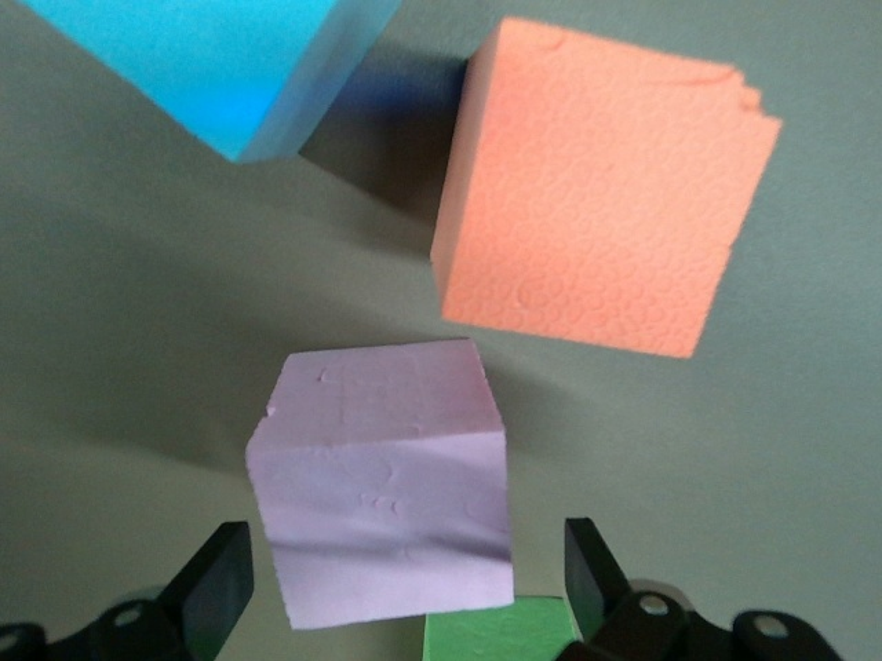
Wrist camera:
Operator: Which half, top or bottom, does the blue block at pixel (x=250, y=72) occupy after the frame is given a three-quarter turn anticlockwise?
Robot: top
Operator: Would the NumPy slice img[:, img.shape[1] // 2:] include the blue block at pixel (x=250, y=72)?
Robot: no
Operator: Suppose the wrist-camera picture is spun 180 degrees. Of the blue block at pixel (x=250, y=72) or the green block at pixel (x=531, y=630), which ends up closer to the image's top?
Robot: the green block
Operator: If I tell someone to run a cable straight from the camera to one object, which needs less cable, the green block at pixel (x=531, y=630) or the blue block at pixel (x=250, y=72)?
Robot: the blue block
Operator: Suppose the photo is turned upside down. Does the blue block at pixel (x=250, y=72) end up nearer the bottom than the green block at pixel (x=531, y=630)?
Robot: yes
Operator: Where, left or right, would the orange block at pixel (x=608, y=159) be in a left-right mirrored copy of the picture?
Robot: left
